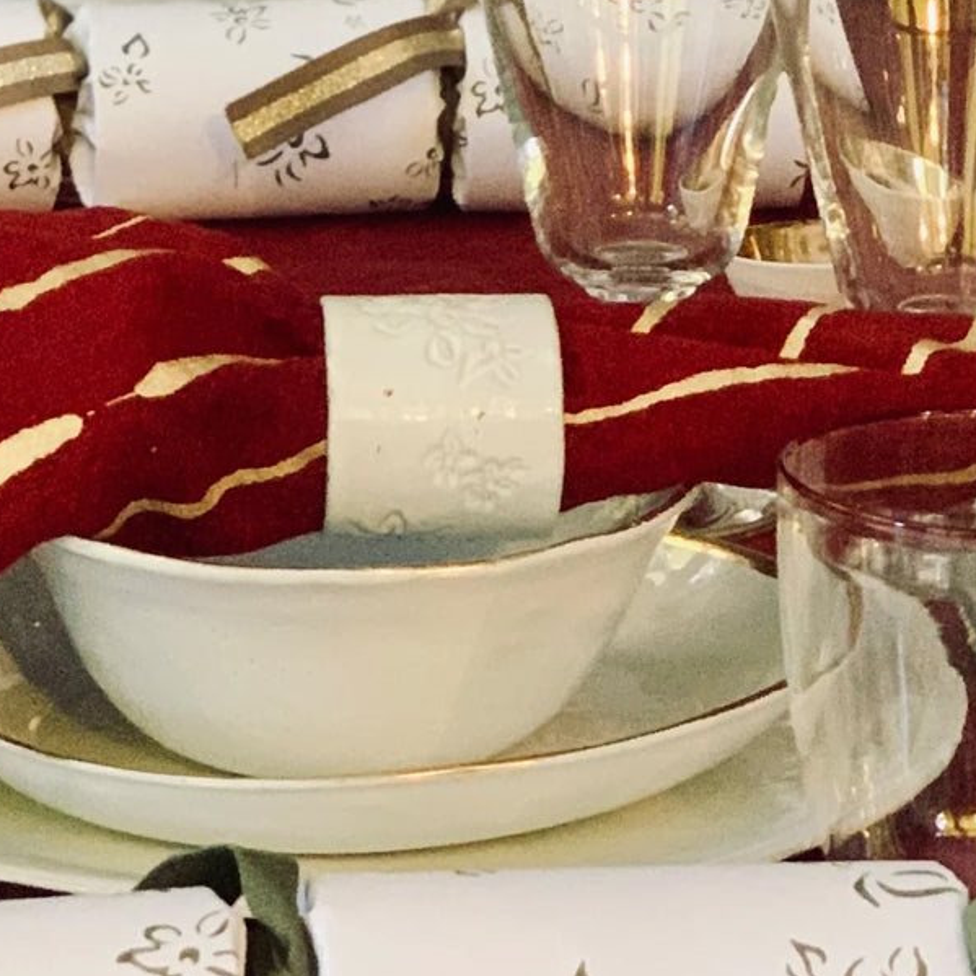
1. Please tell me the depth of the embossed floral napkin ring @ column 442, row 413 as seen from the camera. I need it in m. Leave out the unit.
0.866
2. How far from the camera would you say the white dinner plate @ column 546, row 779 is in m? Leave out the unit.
0.881
